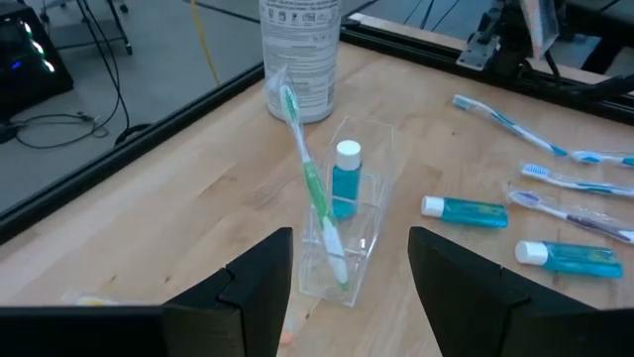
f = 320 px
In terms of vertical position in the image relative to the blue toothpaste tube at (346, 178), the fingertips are further down.
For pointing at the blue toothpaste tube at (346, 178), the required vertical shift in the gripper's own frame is down.
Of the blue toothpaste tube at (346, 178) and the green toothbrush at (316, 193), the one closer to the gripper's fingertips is the green toothbrush.
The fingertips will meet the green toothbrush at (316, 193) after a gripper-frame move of 0.5 inches to the left, 1.8 inches down and 6.0 inches forward.
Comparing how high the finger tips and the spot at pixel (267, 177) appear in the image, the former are lower.
